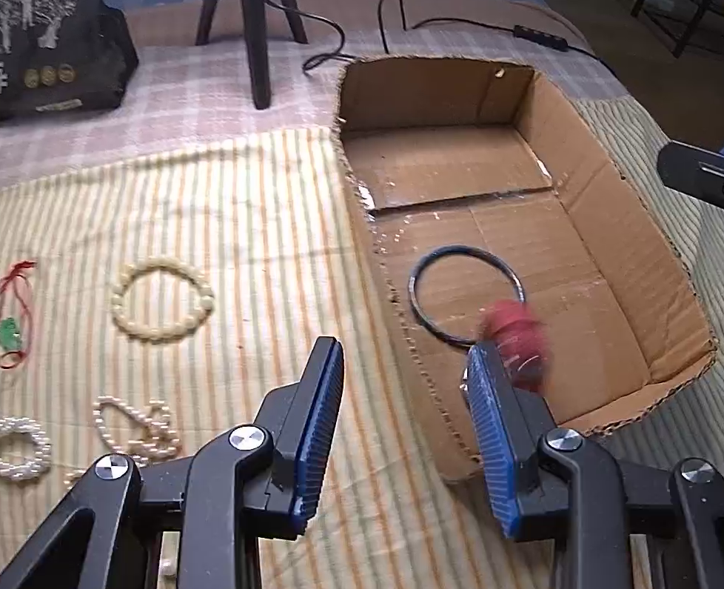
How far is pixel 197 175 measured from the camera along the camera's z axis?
29.0 centimetres

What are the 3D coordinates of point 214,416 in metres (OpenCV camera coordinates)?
(-0.075, 0.063, 0.219)

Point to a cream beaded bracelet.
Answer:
(162, 301)

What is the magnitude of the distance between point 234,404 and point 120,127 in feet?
0.80

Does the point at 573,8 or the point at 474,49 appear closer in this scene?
the point at 474,49

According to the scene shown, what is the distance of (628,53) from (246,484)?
1666mm

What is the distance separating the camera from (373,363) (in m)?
0.24

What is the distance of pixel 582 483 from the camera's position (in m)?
0.07

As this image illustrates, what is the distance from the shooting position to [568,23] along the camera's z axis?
511mm

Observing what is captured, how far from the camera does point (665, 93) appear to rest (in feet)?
3.59

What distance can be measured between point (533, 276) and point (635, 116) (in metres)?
0.27

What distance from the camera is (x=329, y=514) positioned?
0.20 metres

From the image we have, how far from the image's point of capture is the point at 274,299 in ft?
0.83

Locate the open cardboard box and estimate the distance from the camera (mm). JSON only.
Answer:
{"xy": [616, 183], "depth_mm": 259}

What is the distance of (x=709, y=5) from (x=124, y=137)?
1870 millimetres

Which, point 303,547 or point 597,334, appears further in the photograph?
point 597,334

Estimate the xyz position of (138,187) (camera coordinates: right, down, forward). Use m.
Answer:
(-0.155, -0.069, 0.281)

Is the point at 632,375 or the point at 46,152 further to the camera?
the point at 46,152

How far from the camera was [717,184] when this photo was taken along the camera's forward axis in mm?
132
